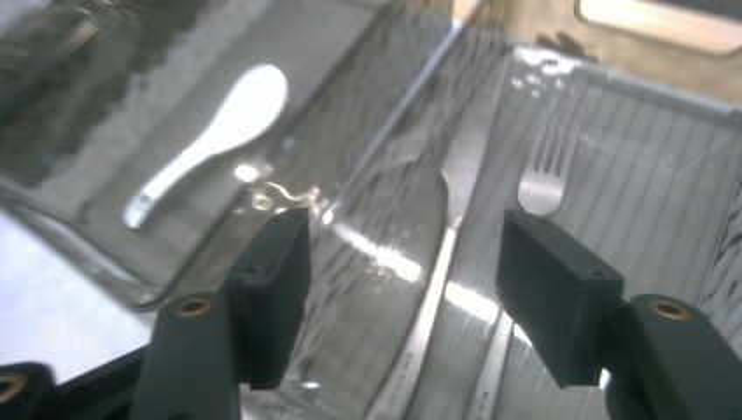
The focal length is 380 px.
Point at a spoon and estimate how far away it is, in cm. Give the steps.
Position in the image: (217, 132)
Edges: (130, 226), (282, 74)
Size in the image = √((282 − 130)² + (226 − 74)²) = 215 px
Actual size ≈ 13.3 cm
Distance = focal length × actual size / size in the image = 380 × 13.3 / 215 = 23.5 cm
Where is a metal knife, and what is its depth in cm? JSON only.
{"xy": [462, 174], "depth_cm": 22.6}
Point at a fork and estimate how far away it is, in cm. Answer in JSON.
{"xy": [541, 175], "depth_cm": 21.8}
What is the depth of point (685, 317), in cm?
6.0
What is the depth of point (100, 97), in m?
0.273
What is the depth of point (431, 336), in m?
0.190
